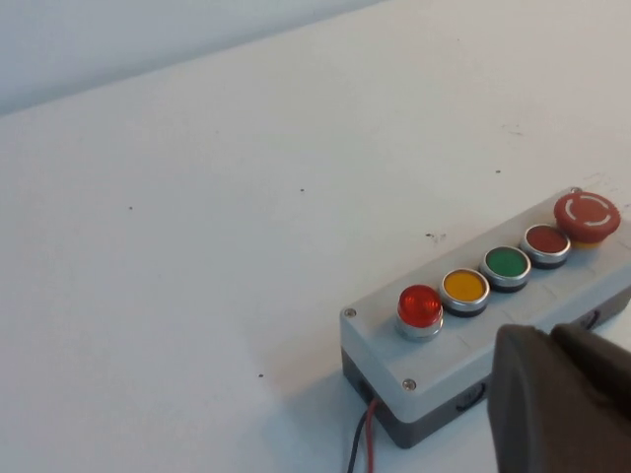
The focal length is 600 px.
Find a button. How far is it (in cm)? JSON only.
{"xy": [465, 290], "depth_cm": 35.1}
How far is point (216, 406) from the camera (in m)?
0.40
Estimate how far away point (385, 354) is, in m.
0.34
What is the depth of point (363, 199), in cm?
53.1
